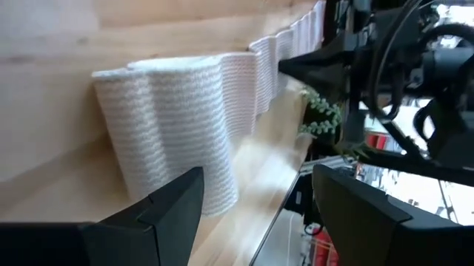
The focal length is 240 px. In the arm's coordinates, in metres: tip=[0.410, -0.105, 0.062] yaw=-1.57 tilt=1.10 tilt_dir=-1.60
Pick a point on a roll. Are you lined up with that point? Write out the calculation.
Roll: pixel (178, 129)
Where the gripper would land, going straight down: (213, 164)
Offset right in the picture: about -0.009 m
Offset up in the picture: about 0.020 m
Picture right, in the arm's axes = (cos(yaw), sin(yaw)) = (cos(-1.57), sin(-1.57)) = (0.001, -1.000)
Picture up, in the arm's axes = (-sin(yaw), cos(yaw)) = (1.000, 0.001)
Move = offset right * picture right + offset up * picture up = -0.009 * (0.001, -1.000) + 0.020 * (1.000, 0.001) = (0.020, 0.009) m
New position = tip + move = (0.410, -0.105) + (0.020, 0.009) = (0.430, -0.096) m
Distance to move = sqrt(0.020^2 + 0.009^2) = 0.022 m
Lined up (within 0.02 m)? 0.022 >= 0.02, so no
